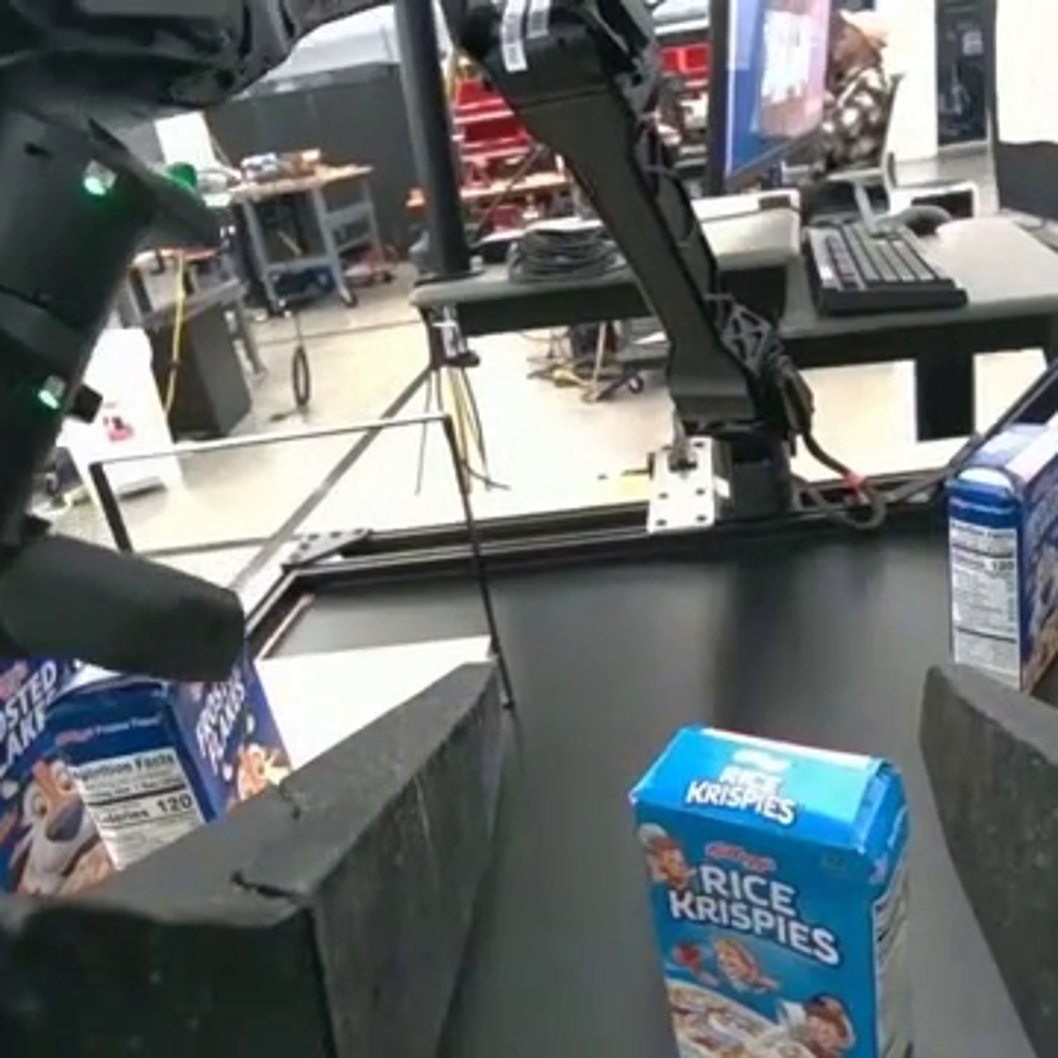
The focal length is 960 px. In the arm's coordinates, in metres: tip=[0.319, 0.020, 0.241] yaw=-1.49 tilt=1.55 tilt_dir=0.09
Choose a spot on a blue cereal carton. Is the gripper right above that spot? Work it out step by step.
Blue cereal carton: at (768, 818)
Going straight down, the gripper lands: below the picture
Offset right in the picture ≈ 0.012 m
Offset up in the picture ≈ 0.125 m
Picture right, in the arm's axes = (cos(yaw), sin(yaw)) = (cos(-1.49), sin(-1.49)) = (0.081, -0.997)
Picture up, in the arm's axes = (-sin(yaw), cos(yaw)) = (0.997, 0.081)
Move = offset right × picture right + offset up × picture up = 0.012 × (0.081, -0.997) + 0.125 × (0.997, 0.081) = (0.126, -0.002) m
New position = tip + move = (0.319, 0.020) + (0.126, -0.002) = (0.445, 0.018) m
Length of the move = √(0.126² + (-0.002)²) = 0.126 m
Lined up (within 0.02 m)? 0.126 ≥ 0.02, so no
